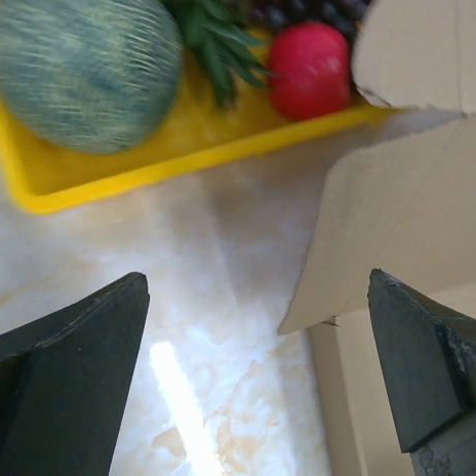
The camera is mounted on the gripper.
the yellow tray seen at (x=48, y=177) forward offset from fingertips along the approach axis (centimeters): 12.8
the yellow tray lateral offset from the jaws (centimeters; count right as positive): -14.8
the green fruit left-right offset from the jaws (centimeters; count right as positive): -9.2
remaining stroke from fingertips to the green fruit (centimeters): 12.5
